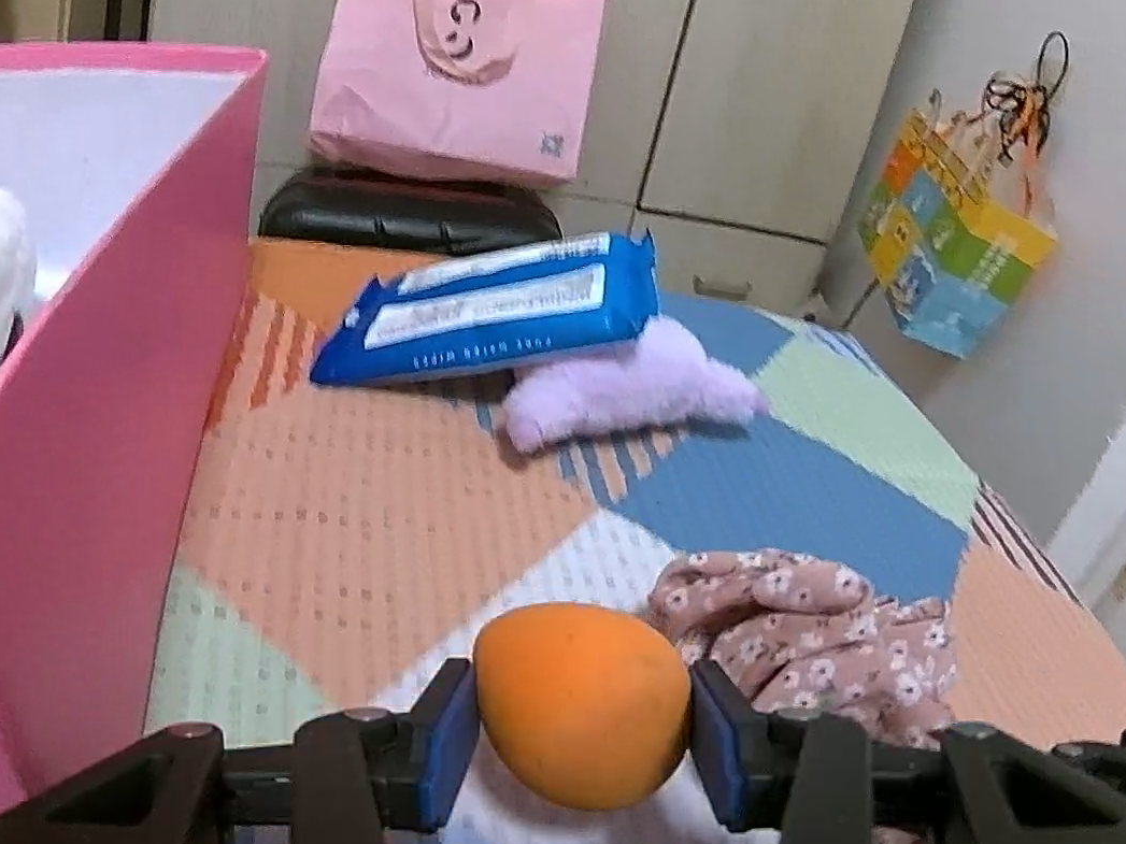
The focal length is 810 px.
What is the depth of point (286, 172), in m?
0.964
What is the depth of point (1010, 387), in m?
0.838
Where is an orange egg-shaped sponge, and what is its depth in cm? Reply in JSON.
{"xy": [579, 703], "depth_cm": 13.8}
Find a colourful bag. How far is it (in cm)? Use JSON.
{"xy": [959, 242], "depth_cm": 78.1}
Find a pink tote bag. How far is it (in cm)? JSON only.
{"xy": [458, 69], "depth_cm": 82.9}
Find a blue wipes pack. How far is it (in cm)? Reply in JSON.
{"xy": [496, 306], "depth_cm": 28.6}
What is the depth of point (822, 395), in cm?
39.7
